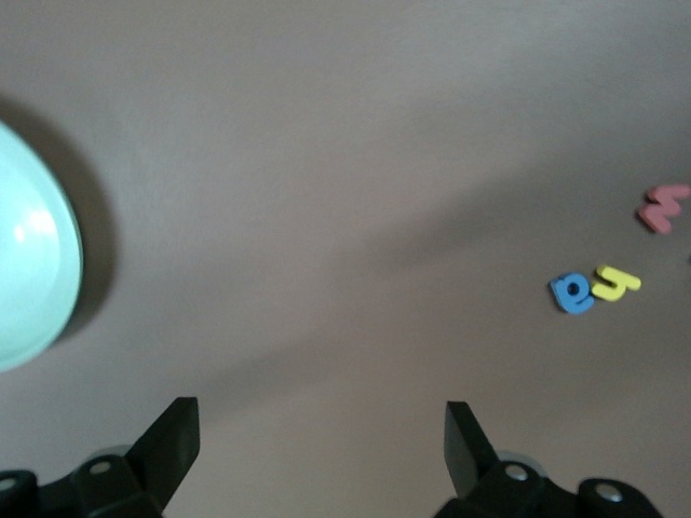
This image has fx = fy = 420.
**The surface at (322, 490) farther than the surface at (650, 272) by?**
49 millimetres

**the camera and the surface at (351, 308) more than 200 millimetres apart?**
yes

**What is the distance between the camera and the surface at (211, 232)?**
307 millimetres

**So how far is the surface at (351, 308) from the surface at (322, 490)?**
177 millimetres

